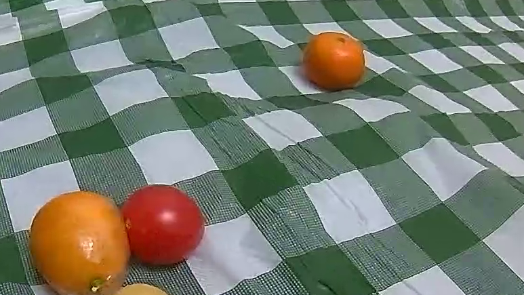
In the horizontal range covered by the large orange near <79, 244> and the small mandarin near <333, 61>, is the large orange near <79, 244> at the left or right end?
Left.
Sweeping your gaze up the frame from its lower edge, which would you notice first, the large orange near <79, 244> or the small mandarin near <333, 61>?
The large orange.
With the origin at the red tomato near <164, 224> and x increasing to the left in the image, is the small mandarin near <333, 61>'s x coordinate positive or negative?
Negative.
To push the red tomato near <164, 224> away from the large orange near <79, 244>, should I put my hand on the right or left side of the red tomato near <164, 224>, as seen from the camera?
Left.
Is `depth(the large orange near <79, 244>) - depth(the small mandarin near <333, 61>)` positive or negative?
Negative.
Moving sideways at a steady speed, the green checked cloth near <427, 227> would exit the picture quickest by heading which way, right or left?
Right.
